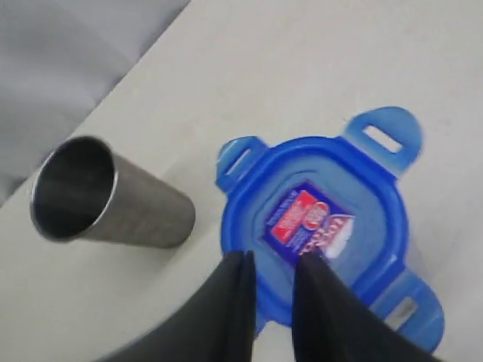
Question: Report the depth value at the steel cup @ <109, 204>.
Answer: About 30.7 centimetres.

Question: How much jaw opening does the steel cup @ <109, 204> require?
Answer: About 7.2 centimetres.

